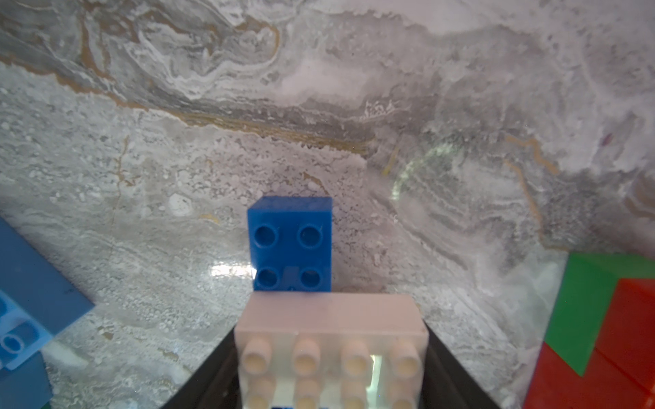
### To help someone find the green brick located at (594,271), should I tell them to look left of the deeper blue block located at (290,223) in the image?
no

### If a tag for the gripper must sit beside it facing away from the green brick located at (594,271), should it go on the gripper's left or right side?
left

